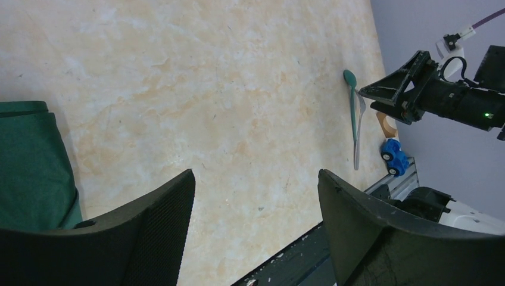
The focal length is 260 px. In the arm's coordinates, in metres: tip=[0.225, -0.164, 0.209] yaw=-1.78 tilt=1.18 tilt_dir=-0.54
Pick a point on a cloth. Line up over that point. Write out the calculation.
Cloth: at (39, 193)
Spot straight below the gripper: (152, 184)
Gap right in the picture ≈ -0.101 m
Gap up in the picture ≈ -0.010 m
Picture right, in the arm's axes = (cos(yaw), sin(yaw)) = (cos(-1.78), sin(-1.78)) = (-0.208, -0.978)
Picture up, in the arm's axes = (-sin(yaw), cos(yaw)) = (0.978, -0.208)
Move = gap right × picture right + gap up × picture up = -0.101 × (-0.208, -0.978) + (-0.010) × (0.978, -0.208) = (0.011, 0.101) m
Goal = tip + move = (0.225, -0.164) + (0.011, 0.101) = (0.236, -0.063) m
Distance to move = √(0.011² + 0.101²) = 0.102 m
Lined up before the move (within 0.02 m)? 0.102 ≥ 0.02, so no
